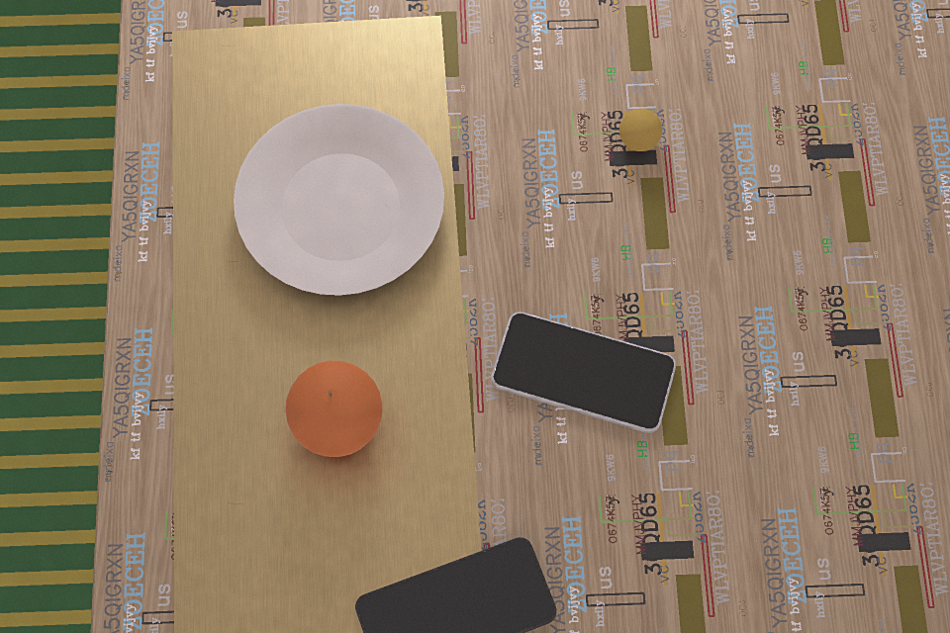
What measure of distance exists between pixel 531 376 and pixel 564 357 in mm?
34

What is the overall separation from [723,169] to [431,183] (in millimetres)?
275

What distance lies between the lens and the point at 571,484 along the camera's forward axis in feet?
4.221

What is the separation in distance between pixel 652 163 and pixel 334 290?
32.3cm

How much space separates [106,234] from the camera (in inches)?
90.06

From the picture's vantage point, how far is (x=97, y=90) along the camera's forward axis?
7.791 feet

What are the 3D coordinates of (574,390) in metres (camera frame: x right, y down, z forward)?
(0.087, 0.065, 1.308)

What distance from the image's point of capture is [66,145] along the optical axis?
7.677 ft

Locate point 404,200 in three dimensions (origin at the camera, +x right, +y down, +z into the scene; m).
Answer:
(-0.065, -0.107, 1.371)

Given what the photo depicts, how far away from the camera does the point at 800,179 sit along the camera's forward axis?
1390mm

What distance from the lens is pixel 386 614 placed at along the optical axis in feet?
4.055

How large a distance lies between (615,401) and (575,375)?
4.2cm

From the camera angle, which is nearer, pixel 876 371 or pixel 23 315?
pixel 876 371

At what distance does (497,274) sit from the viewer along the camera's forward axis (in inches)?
53.31

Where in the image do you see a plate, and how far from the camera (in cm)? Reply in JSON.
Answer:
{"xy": [338, 199], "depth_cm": 137.2}

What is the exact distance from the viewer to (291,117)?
1.379m

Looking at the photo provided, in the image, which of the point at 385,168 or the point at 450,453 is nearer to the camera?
the point at 450,453

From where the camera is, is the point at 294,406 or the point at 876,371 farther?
the point at 876,371
